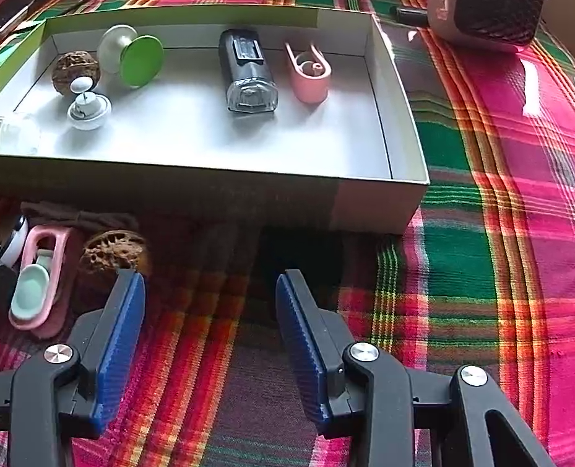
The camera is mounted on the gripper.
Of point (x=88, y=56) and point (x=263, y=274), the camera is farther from point (x=88, y=56).
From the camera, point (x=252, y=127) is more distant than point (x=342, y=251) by 37 millimeters.
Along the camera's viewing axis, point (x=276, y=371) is 134 millimeters out.
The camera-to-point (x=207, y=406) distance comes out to 124 millimeters.
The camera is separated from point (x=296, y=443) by 120 millimeters.
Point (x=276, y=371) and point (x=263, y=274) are 40 millimeters apart.
